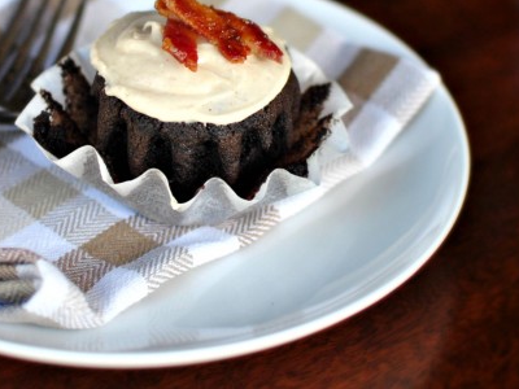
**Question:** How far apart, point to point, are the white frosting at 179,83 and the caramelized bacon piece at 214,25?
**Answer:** around 2.2 centimeters

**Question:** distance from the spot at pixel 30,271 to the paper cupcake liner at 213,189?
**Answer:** around 5.8 centimeters

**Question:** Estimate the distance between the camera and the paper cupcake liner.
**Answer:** around 41.8 centimeters

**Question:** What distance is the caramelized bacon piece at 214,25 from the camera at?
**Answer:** around 43.5 centimeters

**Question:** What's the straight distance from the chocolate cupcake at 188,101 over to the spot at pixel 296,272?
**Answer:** around 5.8 centimeters

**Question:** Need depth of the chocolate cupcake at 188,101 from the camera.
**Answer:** around 42.3 centimeters

